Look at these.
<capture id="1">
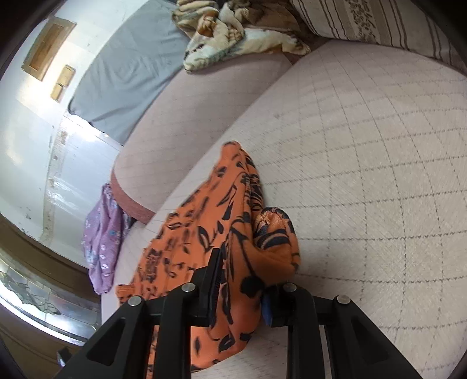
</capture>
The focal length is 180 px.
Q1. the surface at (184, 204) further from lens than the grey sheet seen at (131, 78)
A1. nope

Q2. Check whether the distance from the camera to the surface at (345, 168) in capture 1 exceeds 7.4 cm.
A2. yep

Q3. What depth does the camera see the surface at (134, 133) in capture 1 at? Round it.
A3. roughly 48 cm

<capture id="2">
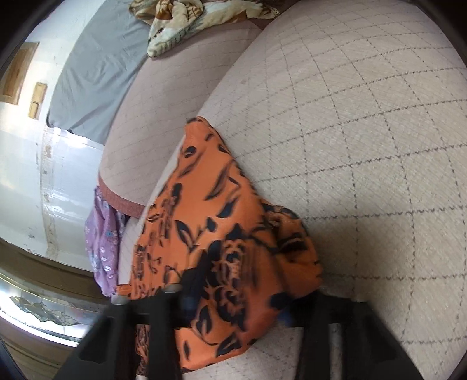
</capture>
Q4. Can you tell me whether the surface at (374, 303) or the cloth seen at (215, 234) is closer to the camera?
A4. the surface at (374, 303)

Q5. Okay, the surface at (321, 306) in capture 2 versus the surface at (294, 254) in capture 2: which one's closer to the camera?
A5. the surface at (321, 306) in capture 2

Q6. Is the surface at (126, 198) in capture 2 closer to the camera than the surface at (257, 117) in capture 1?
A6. nope

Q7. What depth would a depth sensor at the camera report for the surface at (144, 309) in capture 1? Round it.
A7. roughly 6 cm

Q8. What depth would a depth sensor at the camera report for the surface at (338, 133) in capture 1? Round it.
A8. roughly 18 cm

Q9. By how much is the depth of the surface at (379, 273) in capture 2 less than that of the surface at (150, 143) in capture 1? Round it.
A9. 38 cm

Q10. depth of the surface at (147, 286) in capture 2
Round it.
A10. roughly 24 cm

